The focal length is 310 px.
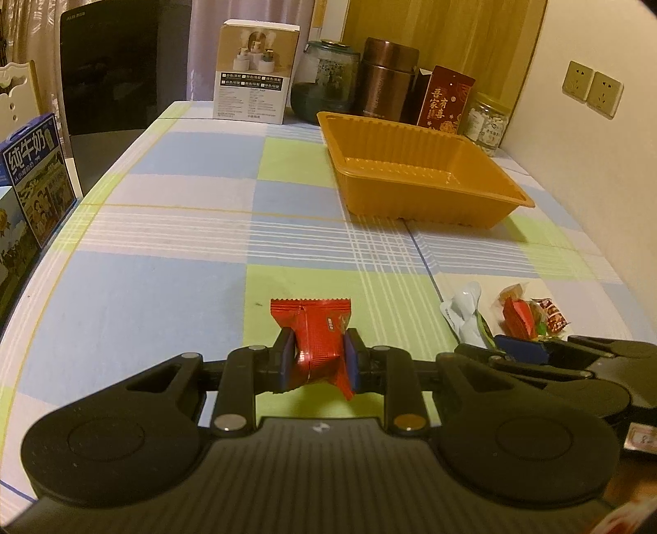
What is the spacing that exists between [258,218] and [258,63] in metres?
0.322

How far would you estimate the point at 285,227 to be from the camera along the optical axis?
1.012 feet

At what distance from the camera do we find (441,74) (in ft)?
1.659

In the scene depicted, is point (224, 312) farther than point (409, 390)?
Yes

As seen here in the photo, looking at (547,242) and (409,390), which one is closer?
(409,390)

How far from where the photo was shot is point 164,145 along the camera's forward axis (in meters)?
0.404

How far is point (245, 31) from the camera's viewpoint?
1.290 feet

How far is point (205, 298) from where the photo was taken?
0.741 ft

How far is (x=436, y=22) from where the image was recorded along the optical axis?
1.629 feet

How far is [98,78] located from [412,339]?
0.882m

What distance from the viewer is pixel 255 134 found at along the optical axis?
1.551 feet

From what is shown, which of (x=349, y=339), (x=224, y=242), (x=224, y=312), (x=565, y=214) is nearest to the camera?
(x=349, y=339)

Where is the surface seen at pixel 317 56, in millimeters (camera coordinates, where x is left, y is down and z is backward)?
(6, -368, -469)

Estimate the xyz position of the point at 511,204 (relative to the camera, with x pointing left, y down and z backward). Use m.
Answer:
(-0.242, -0.071, -0.333)

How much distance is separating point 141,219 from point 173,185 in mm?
70

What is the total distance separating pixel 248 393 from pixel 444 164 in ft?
1.690

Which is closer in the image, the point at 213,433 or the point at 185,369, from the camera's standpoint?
the point at 213,433

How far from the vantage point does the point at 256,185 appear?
35.5 cm

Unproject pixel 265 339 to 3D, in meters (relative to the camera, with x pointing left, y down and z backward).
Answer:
(0.039, 0.056, -0.211)

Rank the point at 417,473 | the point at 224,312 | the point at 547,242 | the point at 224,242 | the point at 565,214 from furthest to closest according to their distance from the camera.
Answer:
the point at 565,214
the point at 547,242
the point at 224,242
the point at 224,312
the point at 417,473

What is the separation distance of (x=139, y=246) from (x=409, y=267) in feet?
0.857

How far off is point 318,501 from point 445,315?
0.244 meters

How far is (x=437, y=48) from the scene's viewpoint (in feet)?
1.786
